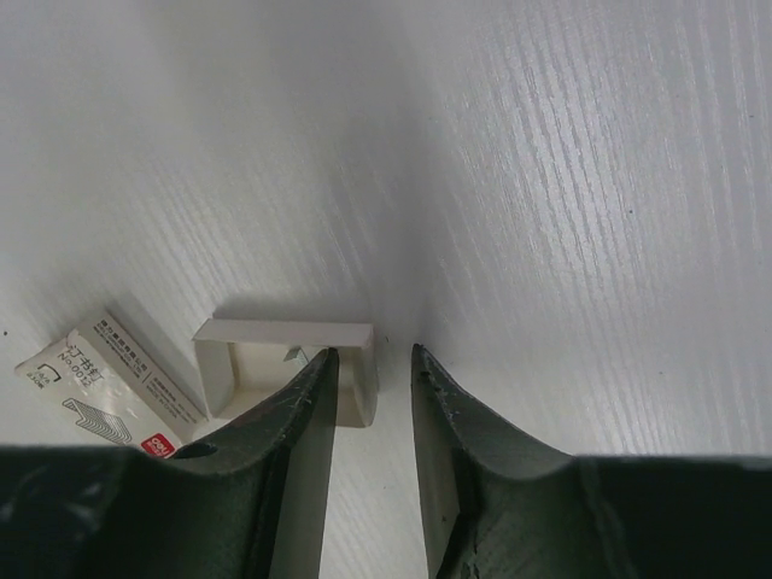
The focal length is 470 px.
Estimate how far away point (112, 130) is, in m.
0.128
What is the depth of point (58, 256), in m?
0.145
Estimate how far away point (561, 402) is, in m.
0.152
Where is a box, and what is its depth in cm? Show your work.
Pixel: (94, 374)
Edge pixels: (80, 427), (151, 361)
Size in pixels = sqrt((151 - 80)^2 + (427 - 361)^2) = 97 px
Physical size ≈ 3.1 cm
Distance = focal length * physical size / size in pixels = 470 * 3.1 / 97 = 15.0 cm
